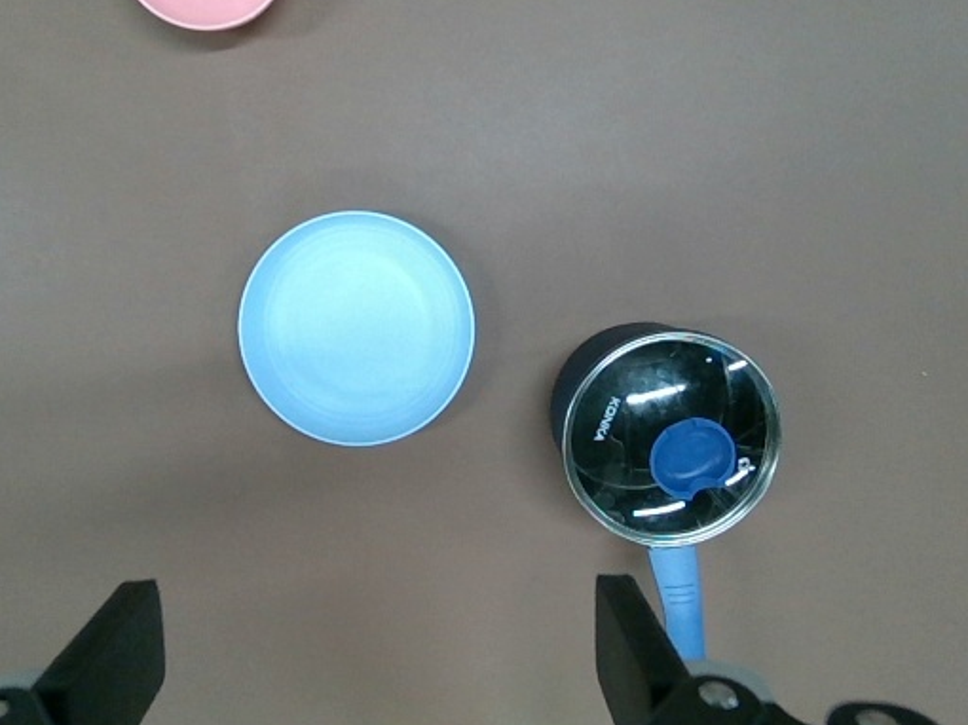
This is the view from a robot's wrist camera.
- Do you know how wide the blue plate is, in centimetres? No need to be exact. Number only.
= 20
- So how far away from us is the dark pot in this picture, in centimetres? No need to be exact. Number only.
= 60
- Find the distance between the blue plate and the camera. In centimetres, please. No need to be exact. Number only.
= 65
